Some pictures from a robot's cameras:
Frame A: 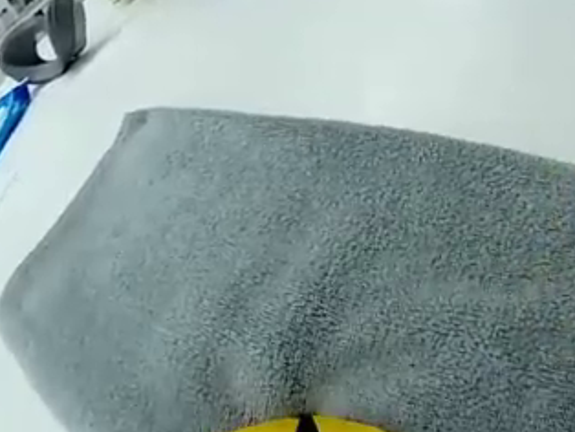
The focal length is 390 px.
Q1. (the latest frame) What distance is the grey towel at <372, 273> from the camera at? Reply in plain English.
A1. Roughly 124 mm from the viewpoint.

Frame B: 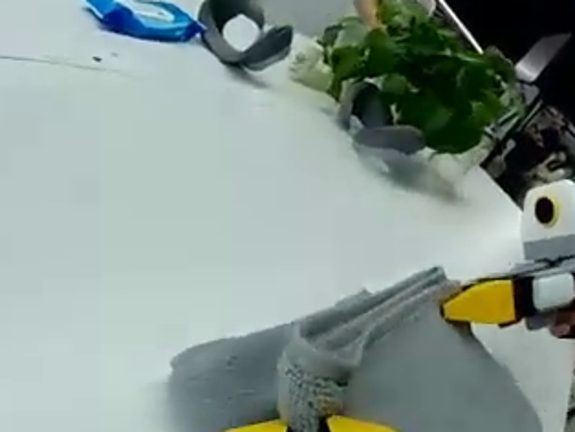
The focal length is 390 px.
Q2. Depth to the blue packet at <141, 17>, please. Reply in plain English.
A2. 457 mm from the camera.

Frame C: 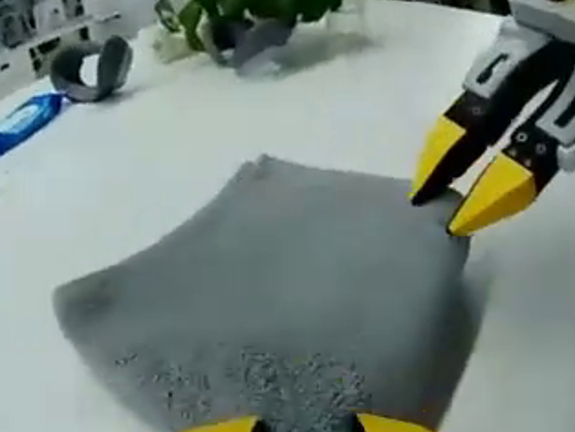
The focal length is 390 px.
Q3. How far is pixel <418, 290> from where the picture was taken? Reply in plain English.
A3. Around 153 mm.

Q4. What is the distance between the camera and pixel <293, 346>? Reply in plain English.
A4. Around 135 mm.

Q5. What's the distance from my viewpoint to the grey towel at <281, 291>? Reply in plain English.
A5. Its depth is about 158 mm.

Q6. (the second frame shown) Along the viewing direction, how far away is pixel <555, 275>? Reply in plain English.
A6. I'd estimate 211 mm.

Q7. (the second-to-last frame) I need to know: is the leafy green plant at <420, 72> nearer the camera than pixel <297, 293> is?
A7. No.

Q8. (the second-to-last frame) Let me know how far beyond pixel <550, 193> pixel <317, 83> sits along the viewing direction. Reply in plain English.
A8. My estimate is 436 mm.

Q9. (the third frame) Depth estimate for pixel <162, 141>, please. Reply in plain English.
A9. Somewhere near 405 mm.

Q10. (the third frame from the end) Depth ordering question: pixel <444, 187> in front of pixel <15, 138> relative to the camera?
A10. Yes.

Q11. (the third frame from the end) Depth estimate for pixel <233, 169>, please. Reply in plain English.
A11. The camera is 174 mm from pixel <233, 169>.

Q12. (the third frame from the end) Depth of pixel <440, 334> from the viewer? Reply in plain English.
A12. Depth: 106 mm.

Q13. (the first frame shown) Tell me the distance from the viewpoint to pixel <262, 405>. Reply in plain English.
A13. Approximately 114 mm.

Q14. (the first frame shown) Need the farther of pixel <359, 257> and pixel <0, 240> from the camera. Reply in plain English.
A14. I think pixel <0, 240>.

